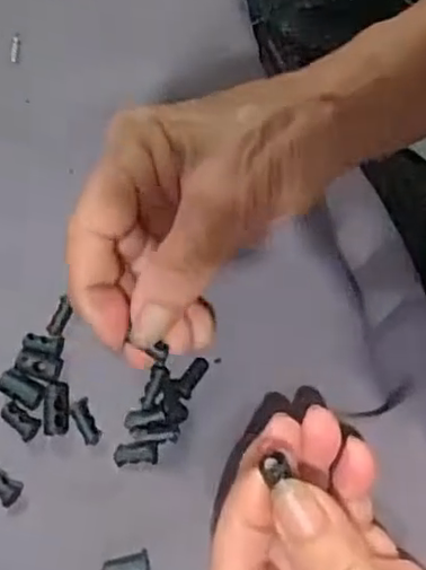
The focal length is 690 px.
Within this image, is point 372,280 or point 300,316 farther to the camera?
point 372,280

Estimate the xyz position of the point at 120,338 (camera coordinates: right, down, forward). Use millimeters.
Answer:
(-33, 18, 247)

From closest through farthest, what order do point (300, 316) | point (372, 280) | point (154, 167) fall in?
point (154, 167) < point (300, 316) < point (372, 280)

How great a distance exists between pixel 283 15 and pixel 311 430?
0.40 metres

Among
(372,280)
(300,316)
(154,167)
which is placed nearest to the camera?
(154,167)

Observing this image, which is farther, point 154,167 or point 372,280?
point 372,280

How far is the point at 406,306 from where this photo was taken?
0.34 m

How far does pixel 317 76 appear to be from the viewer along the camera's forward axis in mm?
256

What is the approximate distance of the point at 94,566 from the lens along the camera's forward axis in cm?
27.3

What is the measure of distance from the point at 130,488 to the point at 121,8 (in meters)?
0.24

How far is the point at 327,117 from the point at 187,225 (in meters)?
0.07

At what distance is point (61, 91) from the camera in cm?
34.9

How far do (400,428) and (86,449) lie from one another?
0.12 meters

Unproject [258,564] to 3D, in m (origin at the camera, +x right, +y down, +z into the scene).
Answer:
(0.013, 0.084, 0.233)

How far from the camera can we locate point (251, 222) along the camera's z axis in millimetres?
239

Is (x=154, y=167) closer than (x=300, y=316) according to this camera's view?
Yes

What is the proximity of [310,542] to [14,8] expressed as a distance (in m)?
0.30

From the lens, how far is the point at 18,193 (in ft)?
1.06

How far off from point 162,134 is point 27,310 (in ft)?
0.37

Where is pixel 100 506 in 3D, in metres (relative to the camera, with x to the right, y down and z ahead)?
(-0.043, 0.082, 0.279)

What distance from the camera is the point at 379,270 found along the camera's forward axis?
37.3 cm

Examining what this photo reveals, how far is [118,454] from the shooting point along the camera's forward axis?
0.927ft

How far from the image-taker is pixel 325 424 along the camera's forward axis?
0.831 feet
